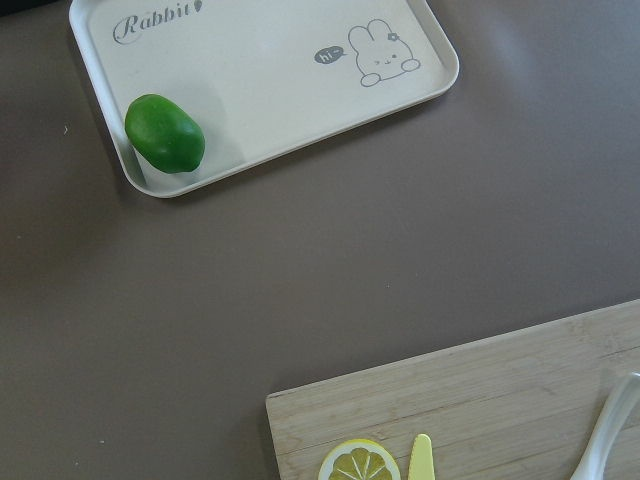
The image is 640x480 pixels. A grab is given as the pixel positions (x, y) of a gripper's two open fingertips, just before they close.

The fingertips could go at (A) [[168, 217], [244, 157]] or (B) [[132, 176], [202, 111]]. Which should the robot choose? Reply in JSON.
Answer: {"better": "B", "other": "misses"}

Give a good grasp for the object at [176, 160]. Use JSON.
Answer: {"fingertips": [[139, 174], [197, 115]]}

